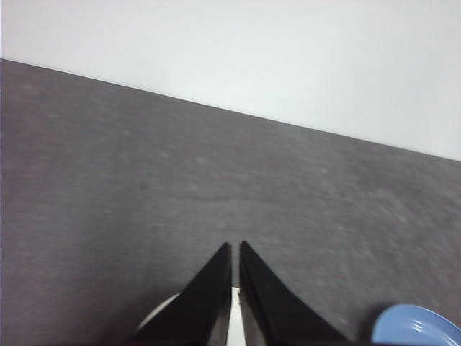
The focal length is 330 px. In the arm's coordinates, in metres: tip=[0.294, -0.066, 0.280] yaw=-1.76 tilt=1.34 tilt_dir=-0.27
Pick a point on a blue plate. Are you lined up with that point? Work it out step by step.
Blue plate: pixel (404, 324)
Where the gripper would land if it went straight down: below the picture
Error right in the picture ≈ 0.315 m
Error up in the picture ≈ 0.166 m
Picture right, in the arm's axes = (cos(yaw), sin(yaw)) = (cos(-1.76), sin(-1.76)) = (-0.188, -0.982)
Picture up, in the arm's axes = (-sin(yaw), cos(yaw)) = (0.982, -0.188)
Move = error right · picture right + error up · picture up = 0.315 · (-0.188, -0.982) + 0.166 · (0.982, -0.188) = (0.104, -0.341) m
New position = tip + move = (0.294, -0.066) + (0.104, -0.341) = (0.398, -0.407) m
Length of the move = √(0.104² + (-0.341)²) = 0.357 m
Lined up (within 0.02 m)? 0.357 ≥ 0.02, so no
